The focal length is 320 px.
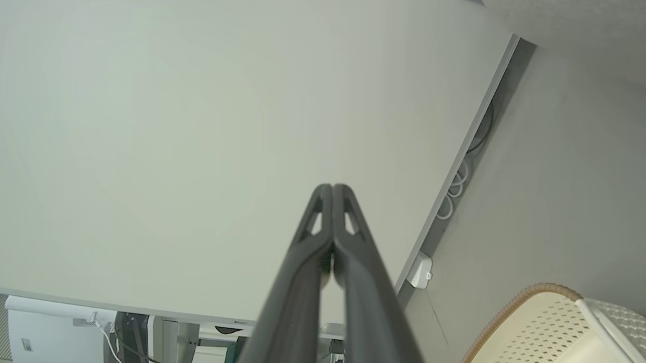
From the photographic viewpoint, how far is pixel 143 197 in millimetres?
711

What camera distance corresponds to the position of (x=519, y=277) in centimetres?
59.1

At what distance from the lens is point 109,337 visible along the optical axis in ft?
3.177

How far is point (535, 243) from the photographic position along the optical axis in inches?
22.37

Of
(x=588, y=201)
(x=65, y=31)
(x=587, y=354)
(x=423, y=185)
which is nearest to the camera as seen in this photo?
(x=587, y=354)

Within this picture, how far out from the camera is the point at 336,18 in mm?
576

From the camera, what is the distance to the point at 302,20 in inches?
22.55

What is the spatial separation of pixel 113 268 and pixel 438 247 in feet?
2.789

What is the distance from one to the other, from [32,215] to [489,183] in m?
1.042

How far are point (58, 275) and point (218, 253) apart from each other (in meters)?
0.401

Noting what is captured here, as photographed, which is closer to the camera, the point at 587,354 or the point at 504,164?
the point at 587,354

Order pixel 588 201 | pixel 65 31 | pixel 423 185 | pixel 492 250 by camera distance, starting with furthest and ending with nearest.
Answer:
1. pixel 423 185
2. pixel 492 250
3. pixel 65 31
4. pixel 588 201

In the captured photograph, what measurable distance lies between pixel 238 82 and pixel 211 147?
0.500 ft

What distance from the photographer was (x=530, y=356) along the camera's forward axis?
46.7 cm

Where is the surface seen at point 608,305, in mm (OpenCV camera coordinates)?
(326, 142, 337)

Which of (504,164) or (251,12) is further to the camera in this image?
(504,164)

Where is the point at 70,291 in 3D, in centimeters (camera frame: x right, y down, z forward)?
(-64.9, 28.5, 81.7)

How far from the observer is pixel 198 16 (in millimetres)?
557

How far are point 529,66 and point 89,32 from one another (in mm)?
874

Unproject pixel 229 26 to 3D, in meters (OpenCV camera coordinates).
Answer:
(-0.168, -0.280, 0.568)

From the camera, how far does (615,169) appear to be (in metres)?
0.450

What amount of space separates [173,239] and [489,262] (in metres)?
0.732
